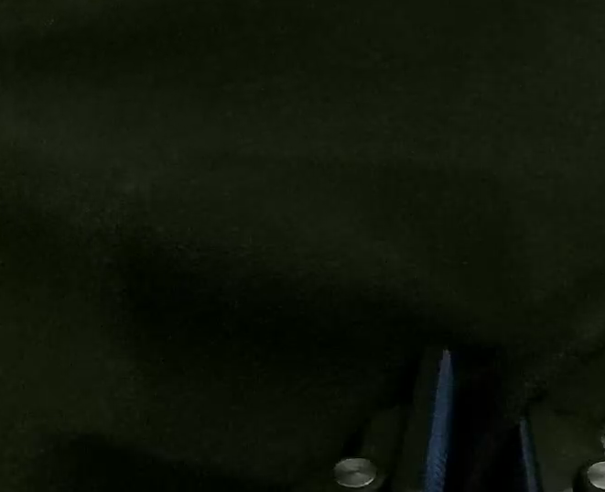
What's the distance to the surface at 479,199 from the camera position? Depth: 136 mm.
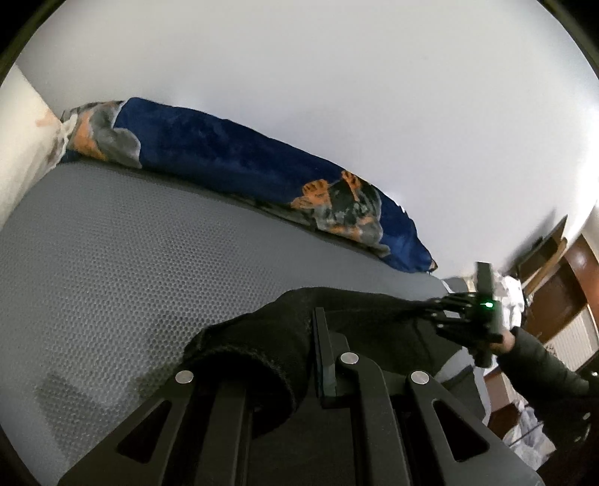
What's the distance to the surface at 207,266 from the camera position? Depth: 252 mm.
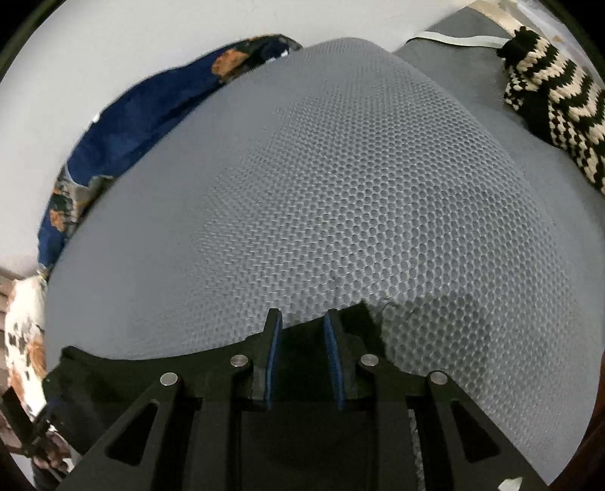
What's the distance to the surface at 258,134 from the camera position? Depth: 183 mm.
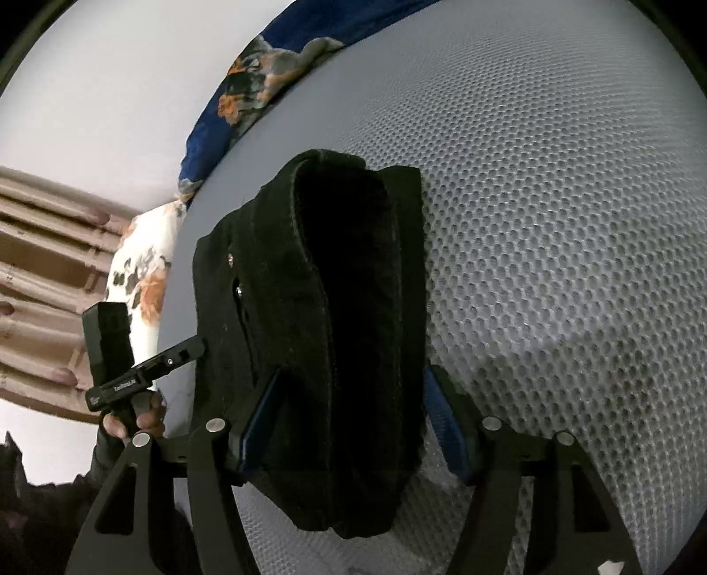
What's the distance to the surface at 138,323 from the camera position? Depth: 595 mm.
